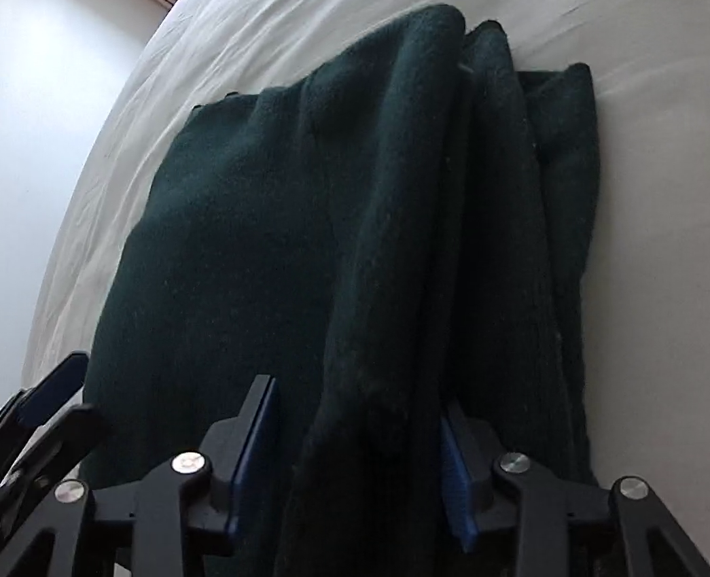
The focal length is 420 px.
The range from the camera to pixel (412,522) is 4 in.
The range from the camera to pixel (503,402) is 4 in.
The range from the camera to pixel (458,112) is 5 in.
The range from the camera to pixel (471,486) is 3 in.
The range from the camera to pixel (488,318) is 4 in.
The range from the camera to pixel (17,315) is 43 in.
